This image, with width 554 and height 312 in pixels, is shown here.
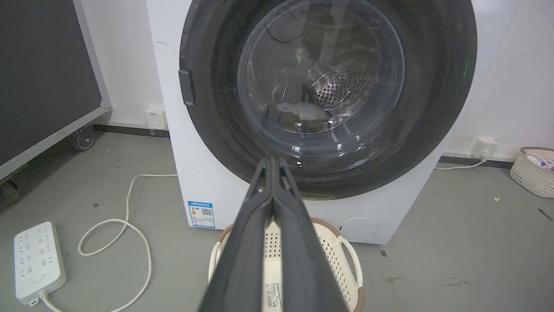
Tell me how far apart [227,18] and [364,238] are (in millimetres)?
659

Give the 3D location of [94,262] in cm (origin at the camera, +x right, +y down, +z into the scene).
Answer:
(-50.0, 30.8, 56.3)

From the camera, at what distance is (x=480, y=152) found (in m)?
1.032

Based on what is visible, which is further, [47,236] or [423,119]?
[47,236]

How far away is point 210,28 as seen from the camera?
33.8 cm

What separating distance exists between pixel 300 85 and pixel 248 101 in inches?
4.43

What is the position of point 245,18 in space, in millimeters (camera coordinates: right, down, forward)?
(-49, -217, 343)

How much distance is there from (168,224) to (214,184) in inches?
11.08

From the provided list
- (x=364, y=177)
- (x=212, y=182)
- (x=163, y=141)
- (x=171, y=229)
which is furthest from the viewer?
(x=163, y=141)

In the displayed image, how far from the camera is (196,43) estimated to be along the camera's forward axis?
0.347m

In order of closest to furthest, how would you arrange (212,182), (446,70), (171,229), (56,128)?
(446,70), (212,182), (171,229), (56,128)

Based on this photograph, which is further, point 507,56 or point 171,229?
point 507,56

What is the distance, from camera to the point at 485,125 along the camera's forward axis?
0.992m

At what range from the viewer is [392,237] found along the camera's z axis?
70.4 centimetres

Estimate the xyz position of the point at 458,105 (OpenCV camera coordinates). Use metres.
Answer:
(0.310, -0.078, 0.346)

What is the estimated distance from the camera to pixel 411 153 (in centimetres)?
40.4

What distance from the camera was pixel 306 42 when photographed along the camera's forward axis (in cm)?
38.8

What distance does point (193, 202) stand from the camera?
0.585 meters

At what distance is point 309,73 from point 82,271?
76.3 centimetres

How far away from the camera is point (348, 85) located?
0.430m

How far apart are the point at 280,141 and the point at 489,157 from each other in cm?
120.4

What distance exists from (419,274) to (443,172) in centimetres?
64.9

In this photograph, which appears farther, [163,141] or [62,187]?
[163,141]
